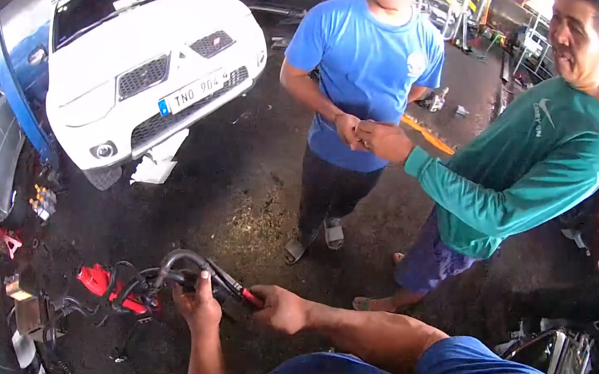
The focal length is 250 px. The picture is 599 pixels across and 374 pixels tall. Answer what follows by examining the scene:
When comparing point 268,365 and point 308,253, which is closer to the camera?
point 268,365

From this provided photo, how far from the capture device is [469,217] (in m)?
0.442

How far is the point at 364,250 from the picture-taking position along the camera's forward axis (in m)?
1.587

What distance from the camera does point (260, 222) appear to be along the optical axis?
162.9 cm

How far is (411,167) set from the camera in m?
0.545

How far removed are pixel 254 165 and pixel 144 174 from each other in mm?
950

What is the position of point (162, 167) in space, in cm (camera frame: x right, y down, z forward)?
(-112.8, -17.6, 186.1)

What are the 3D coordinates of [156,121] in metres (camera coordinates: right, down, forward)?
(-0.811, -0.384, 1.240)

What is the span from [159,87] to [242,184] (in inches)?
36.19

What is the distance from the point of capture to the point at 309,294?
1.460m

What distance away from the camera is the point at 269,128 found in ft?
7.586

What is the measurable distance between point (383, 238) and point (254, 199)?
0.931 metres

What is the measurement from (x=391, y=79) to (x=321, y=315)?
65.7cm

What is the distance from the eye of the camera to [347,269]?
1.548m

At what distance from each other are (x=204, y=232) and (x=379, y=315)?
4.697 ft

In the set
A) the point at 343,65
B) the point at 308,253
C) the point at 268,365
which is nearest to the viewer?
the point at 268,365

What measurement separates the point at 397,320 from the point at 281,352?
188 millimetres

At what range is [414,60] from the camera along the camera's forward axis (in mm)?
621

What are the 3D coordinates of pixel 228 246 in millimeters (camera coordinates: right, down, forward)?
(-448, 369, 1501)

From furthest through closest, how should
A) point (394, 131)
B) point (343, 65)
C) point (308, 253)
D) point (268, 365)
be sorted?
point (308, 253)
point (343, 65)
point (394, 131)
point (268, 365)

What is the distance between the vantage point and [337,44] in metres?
0.621

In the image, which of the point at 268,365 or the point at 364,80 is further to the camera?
the point at 364,80
